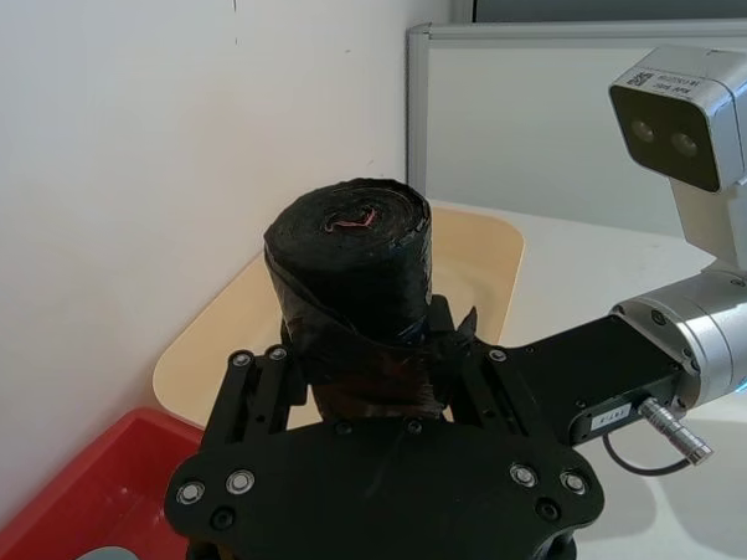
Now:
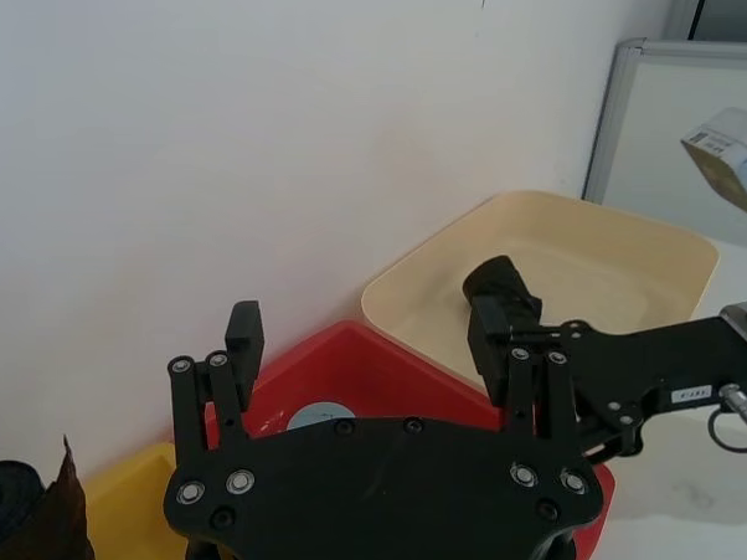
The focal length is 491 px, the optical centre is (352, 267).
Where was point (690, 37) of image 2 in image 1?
[474, 20]
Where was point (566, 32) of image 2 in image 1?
[348, 26]
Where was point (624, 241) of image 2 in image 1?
[442, 235]
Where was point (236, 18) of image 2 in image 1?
out of view
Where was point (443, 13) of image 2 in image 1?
[180, 21]
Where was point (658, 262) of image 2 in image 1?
[475, 251]
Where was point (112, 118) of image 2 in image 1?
out of view
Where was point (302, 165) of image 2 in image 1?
[6, 247]
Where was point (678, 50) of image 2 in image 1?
[461, 33]
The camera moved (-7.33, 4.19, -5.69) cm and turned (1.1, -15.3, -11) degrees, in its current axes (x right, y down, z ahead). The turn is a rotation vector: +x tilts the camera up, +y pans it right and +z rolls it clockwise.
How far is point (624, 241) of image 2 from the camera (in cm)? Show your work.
In image 1: (442, 235)
Lens distortion: small
Corrected for the turn = (442, 235) rotated by (-1.1, 15.3, 11) degrees = (591, 275)
Shift in y = 275 - 241 = 34 px
Pixels from centre = 275 - 267 = 8 px
Depth = (focal length * move down - pixels from centre * move ahead) / shift = (491 * 4.19 - 8 * (-5.69)) / 34 = (2057.29 - (-45.52)) / 34 = 2102.81 / 34 = 61.8 cm
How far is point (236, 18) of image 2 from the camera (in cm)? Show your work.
In image 1: out of view, so can't triangulate
Depth: about 28.5 cm
